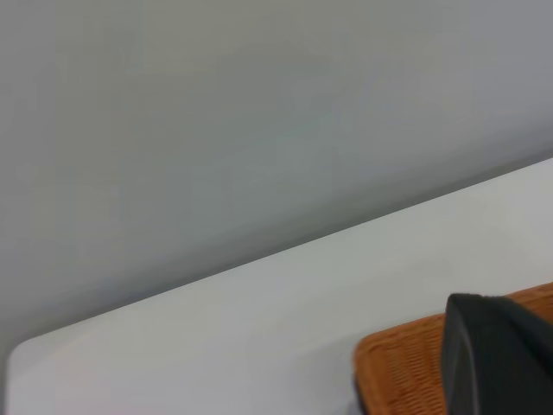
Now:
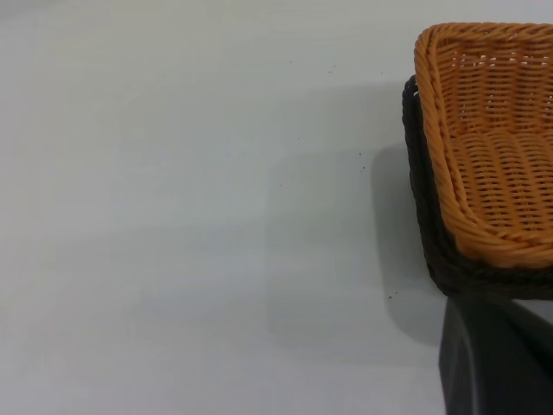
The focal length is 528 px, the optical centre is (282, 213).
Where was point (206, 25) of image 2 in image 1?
[195, 329]
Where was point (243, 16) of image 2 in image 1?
[221, 313]
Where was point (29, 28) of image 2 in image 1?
[56, 372]
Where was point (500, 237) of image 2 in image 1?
out of view
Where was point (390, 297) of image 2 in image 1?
out of view
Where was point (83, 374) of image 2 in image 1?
out of view
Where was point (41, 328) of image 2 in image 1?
out of view
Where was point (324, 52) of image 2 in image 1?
[290, 329]
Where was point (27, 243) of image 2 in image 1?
out of view
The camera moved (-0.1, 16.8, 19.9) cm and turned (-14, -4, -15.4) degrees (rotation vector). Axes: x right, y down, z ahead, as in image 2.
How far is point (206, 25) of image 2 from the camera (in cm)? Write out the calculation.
Same point in image 1: (195, 329)
Lens distortion: small
Without the rotation = (195, 329) rotated by (14, 4, 15.4) degrees = (224, 178)
Disparity in y = 178 - 25 = 153 px
Pixels from centre = 178 - 213 = -35 px
Depth = (focal length × move down - pixels from centre × move ahead) / disparity = (528 × 16.8 - (-35) × 19.9) / 153 = (8870.4 - (-696.5)) / 153 = 9566.9 / 153 = 62.5 cm
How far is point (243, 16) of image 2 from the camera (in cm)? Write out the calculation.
Same point in image 1: (221, 313)
Lens distortion: small
Without the rotation = (221, 313) rotated by (14, 4, 15.4) degrees = (252, 170)
Disparity in y = 170 - 16 = 154 px
Pixels from centre = 170 - 213 = -43 px
Depth = (focal length × move down - pixels from centre × move ahead) / disparity = (528 × 16.8 - (-43) × 19.9) / 154 = (8870.4 - (-855.7)) / 154 = 9726.1 / 154 = 63.2 cm
